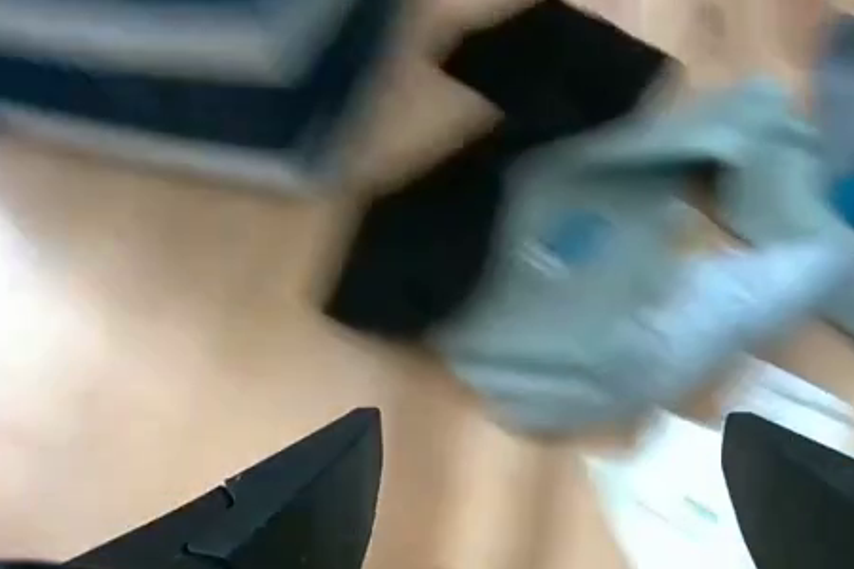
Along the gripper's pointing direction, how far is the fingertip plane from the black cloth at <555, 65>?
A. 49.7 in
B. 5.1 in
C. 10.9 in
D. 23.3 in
C
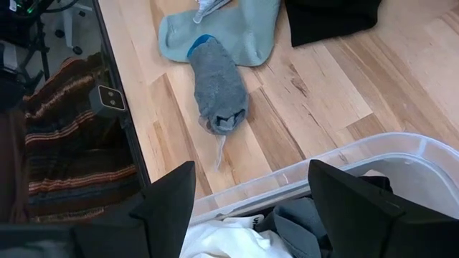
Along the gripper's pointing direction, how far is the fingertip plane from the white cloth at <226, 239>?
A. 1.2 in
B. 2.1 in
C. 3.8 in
A
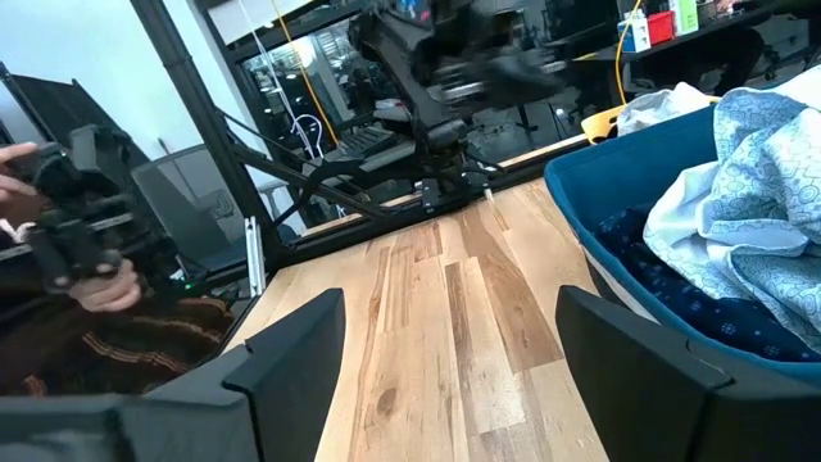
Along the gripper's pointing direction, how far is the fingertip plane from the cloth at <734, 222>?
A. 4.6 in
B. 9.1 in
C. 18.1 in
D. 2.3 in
A
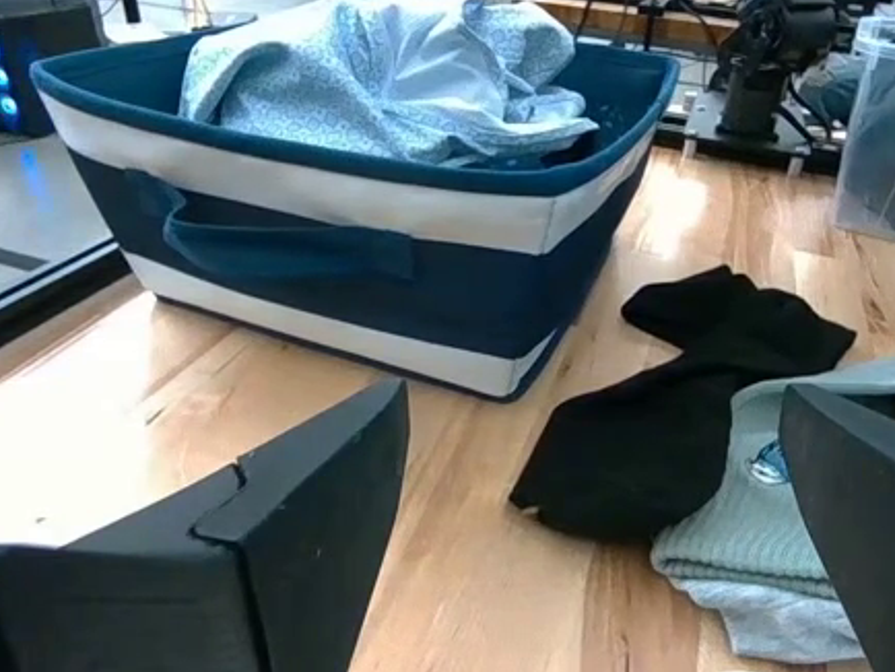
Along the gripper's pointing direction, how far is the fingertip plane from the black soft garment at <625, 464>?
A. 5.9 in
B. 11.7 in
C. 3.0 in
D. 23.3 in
A
